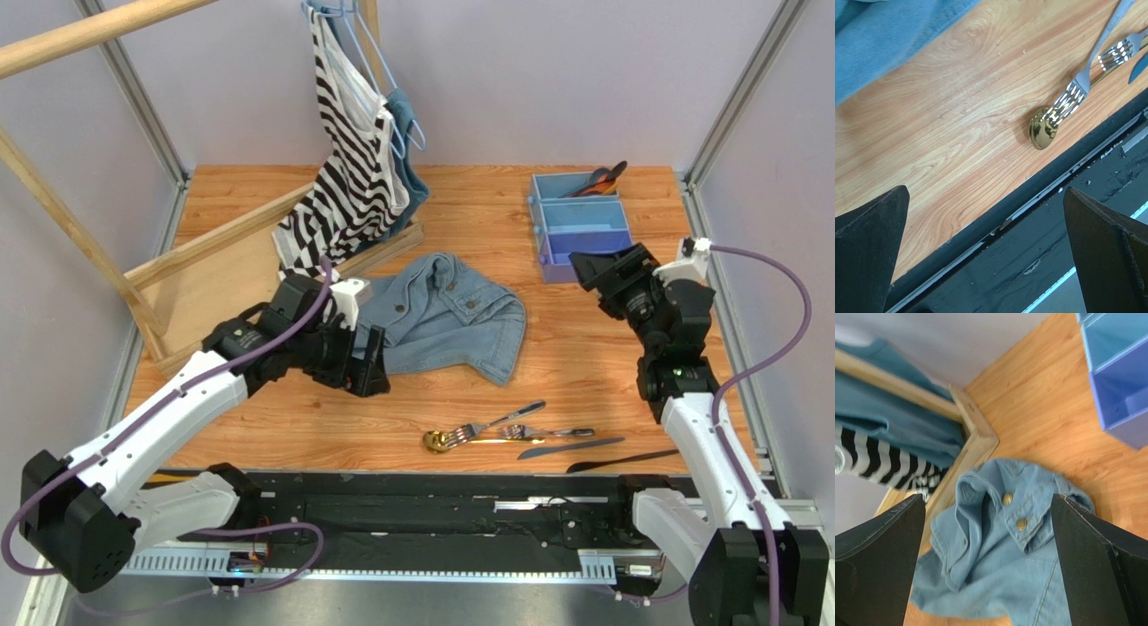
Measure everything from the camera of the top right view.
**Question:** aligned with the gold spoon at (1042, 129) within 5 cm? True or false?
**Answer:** False.

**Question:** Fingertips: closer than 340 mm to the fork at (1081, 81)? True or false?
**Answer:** True.

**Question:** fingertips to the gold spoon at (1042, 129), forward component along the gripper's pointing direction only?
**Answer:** Around 5.1 in to go.

